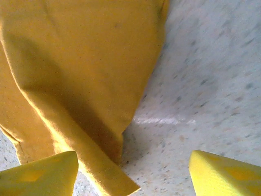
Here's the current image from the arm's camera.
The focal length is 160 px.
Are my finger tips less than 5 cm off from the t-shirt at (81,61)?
no
